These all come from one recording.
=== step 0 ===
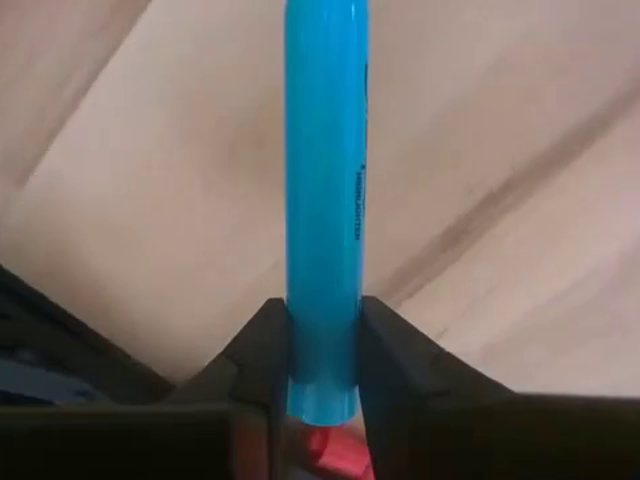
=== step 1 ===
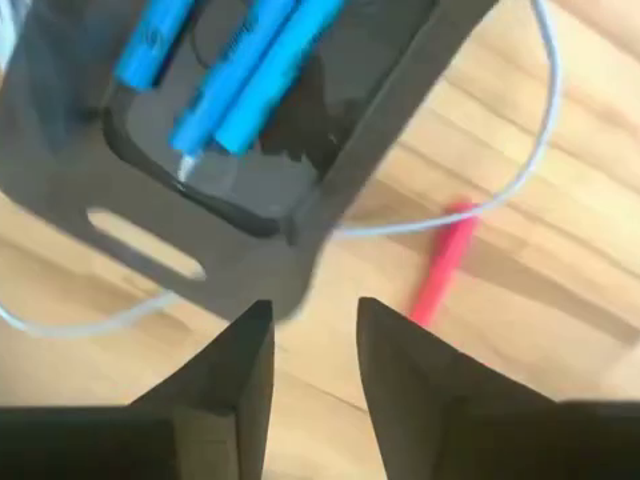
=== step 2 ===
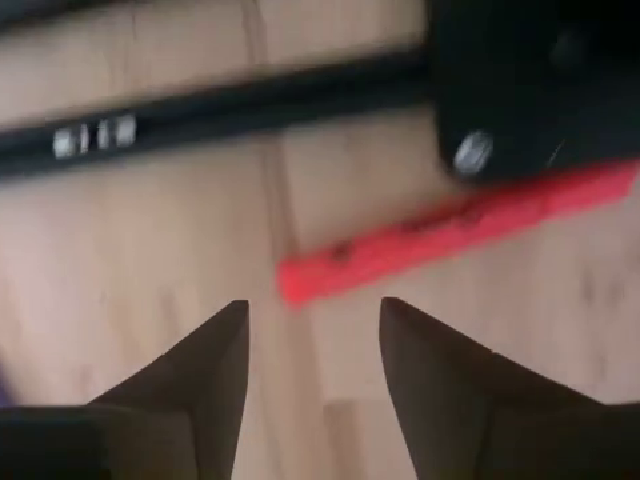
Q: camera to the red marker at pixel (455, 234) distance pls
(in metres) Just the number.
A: 0.155
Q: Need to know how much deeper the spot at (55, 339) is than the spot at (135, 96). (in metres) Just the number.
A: 0.045
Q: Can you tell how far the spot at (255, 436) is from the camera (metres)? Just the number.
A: 0.206
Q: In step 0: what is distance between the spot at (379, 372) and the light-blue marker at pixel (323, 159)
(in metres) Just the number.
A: 0.041
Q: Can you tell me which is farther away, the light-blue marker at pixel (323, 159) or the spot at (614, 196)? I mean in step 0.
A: spot at (614, 196)
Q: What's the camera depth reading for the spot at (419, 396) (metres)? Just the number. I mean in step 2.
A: 0.085
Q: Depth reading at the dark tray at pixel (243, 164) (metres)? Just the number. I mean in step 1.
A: 0.237
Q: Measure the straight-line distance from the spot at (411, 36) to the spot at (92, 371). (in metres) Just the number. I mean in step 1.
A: 0.282
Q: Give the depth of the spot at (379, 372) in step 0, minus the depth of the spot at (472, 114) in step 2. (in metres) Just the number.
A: -0.052
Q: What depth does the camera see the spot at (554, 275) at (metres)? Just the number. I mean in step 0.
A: 0.182
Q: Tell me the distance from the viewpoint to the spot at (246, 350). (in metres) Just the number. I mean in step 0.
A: 0.074
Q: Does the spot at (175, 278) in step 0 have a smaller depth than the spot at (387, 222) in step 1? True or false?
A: True
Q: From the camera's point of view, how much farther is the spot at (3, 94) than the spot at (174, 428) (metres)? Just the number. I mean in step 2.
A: 0.115
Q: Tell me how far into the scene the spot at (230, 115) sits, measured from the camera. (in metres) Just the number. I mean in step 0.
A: 0.150
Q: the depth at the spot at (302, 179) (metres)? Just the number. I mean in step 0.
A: 0.085
